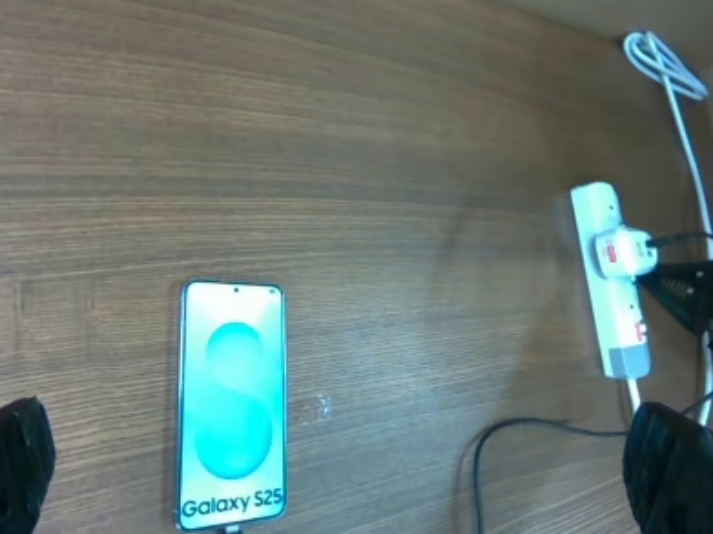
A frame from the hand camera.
lateral gap to the phone at (230, 414) ... left: 0.072 m
